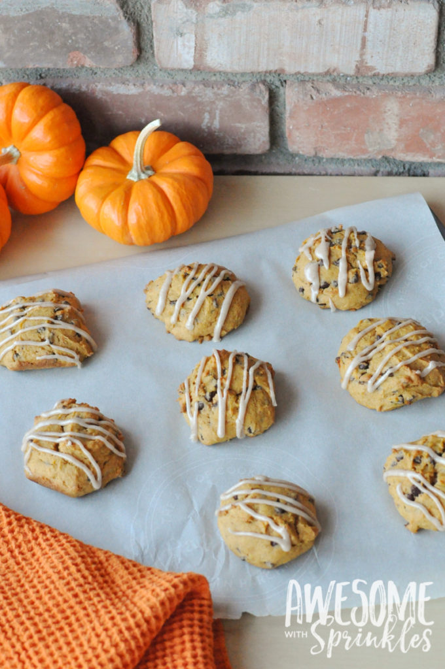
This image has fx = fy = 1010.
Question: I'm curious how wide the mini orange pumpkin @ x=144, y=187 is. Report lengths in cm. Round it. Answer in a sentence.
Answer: From the image, the width of the mini orange pumpkin @ x=144, y=187 is estimated at 9cm.

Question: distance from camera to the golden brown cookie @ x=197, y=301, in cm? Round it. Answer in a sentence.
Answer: In camera coordinates, the golden brown cookie @ x=197, y=301 has a depth of 63cm.

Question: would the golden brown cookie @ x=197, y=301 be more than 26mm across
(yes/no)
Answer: yes

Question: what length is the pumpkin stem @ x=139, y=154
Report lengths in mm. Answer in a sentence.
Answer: The longest visible dimension of the pumpkin stem @ x=139, y=154 is 40mm.

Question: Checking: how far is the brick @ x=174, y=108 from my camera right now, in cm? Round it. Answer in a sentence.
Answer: Looking through the camera, the brick @ x=174, y=108 is about 69cm away.

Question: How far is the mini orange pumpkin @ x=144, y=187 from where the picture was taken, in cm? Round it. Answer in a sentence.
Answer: From the viewpoint of this photo, the mini orange pumpkin @ x=144, y=187 is 64cm away.

